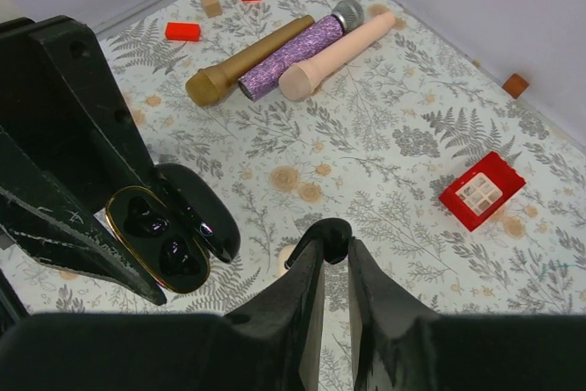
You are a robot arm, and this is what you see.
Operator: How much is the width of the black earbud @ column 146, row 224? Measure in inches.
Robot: 0.7 inches
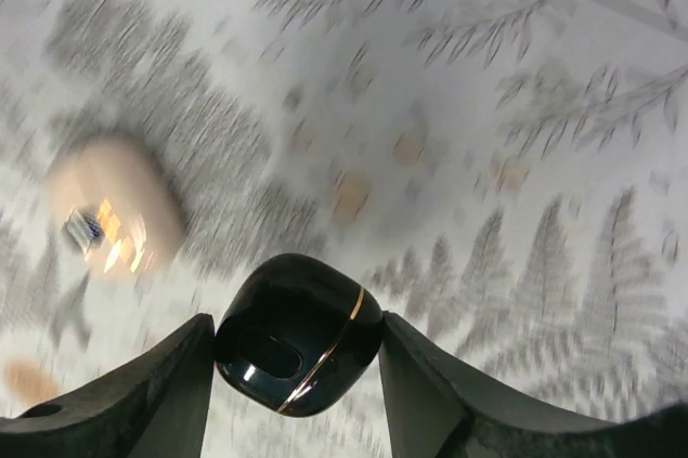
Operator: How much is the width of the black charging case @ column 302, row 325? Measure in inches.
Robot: 1.7 inches
